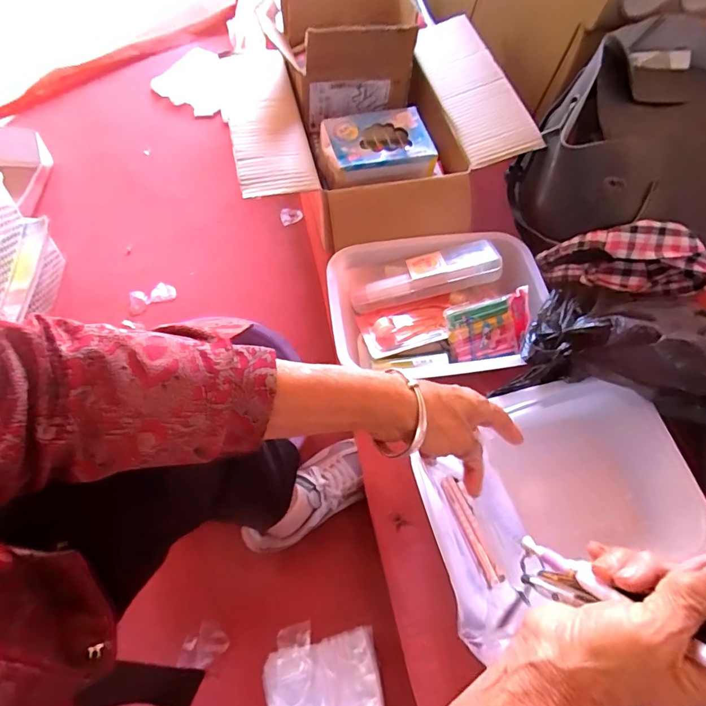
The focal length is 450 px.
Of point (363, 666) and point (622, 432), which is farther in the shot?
point (363, 666)

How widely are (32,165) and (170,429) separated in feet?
3.425

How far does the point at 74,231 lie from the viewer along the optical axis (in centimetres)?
92.8

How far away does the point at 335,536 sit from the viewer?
0.701 m

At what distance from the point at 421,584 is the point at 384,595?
16.5 cm

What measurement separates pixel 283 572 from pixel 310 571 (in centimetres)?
4.1

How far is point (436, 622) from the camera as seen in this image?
488 millimetres

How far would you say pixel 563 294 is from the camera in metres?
0.590

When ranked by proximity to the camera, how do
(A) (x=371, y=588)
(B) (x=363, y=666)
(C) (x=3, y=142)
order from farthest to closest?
(C) (x=3, y=142), (A) (x=371, y=588), (B) (x=363, y=666)

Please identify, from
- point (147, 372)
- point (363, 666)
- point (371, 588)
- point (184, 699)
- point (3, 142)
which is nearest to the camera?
point (147, 372)

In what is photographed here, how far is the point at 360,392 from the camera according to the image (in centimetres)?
28.7

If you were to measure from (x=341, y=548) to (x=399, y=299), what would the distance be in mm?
391

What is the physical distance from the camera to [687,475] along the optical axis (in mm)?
491

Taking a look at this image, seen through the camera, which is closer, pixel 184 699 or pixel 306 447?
pixel 184 699

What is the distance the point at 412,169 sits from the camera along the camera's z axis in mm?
652

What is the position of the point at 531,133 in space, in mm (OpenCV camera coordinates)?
(255, -314, 643)

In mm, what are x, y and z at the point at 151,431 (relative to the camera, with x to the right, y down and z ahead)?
(-112, 44, 250)

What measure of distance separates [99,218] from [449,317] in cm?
78.8

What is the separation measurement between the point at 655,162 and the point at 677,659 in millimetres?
579

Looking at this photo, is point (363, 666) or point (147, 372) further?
point (363, 666)

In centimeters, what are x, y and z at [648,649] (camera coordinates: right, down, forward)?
(13.6, 13.6, 20.6)

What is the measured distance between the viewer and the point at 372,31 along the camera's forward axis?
2.106 feet

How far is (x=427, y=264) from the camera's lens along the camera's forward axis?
63.7 cm
